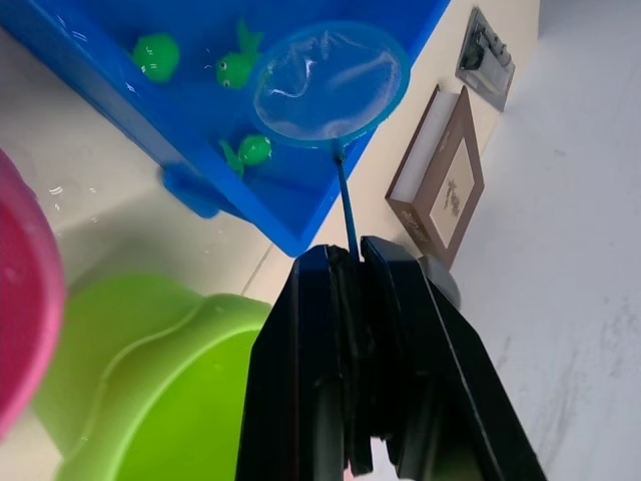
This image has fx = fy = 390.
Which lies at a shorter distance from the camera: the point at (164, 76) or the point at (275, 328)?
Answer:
The point at (275, 328).
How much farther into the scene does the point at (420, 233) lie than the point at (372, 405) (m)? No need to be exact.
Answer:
Approx. 0.46 m.
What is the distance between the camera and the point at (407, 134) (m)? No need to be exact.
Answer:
Approx. 0.48 m.
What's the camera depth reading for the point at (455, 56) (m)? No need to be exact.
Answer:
Approx. 0.53 m.
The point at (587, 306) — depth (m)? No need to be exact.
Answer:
Approx. 0.57 m.
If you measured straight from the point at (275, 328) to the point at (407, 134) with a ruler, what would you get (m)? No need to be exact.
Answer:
Approx. 0.45 m.
